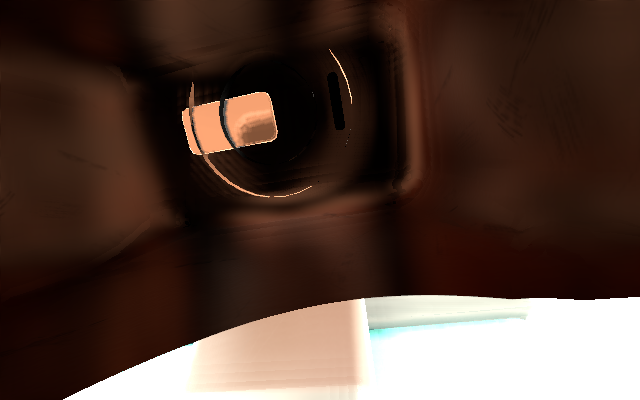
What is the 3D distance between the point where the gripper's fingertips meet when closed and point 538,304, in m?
2.776

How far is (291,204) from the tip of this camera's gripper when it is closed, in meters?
0.099

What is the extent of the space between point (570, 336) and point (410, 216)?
10.969ft

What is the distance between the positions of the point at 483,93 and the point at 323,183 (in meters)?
0.039

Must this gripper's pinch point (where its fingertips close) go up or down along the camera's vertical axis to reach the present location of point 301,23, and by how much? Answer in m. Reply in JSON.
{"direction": "up", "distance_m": 0.024}

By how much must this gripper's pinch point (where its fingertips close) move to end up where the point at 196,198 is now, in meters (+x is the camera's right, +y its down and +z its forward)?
(-0.037, 0.012, -0.093)

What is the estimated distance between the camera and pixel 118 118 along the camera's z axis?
2.20 inches

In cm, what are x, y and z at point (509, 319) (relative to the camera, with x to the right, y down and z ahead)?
(4.4, 2.8, 5.6)

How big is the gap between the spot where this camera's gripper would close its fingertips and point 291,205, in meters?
0.099

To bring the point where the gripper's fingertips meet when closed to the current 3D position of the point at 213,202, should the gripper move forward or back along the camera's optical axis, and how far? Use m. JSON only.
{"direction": "back", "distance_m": 0.093}

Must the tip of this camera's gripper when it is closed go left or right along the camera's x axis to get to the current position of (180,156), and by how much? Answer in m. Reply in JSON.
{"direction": "left", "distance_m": 0.040}

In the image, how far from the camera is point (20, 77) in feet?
0.129

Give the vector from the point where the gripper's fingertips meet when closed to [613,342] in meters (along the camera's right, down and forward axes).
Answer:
(2.130, 1.047, 1.577)

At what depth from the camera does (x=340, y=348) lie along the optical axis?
0.121 ft

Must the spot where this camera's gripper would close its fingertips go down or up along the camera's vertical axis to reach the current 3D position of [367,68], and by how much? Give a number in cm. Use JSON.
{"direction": "up", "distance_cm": 1.9}

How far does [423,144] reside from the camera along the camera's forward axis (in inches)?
2.00

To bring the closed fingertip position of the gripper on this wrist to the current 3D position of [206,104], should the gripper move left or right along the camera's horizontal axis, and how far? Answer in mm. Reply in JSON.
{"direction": "left", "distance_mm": 31}

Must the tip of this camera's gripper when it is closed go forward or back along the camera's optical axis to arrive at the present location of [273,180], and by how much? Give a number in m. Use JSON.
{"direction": "back", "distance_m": 0.096}

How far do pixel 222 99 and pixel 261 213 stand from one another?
0.097 feet

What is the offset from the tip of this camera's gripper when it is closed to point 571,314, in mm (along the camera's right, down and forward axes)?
(2194, 1012, 1928)
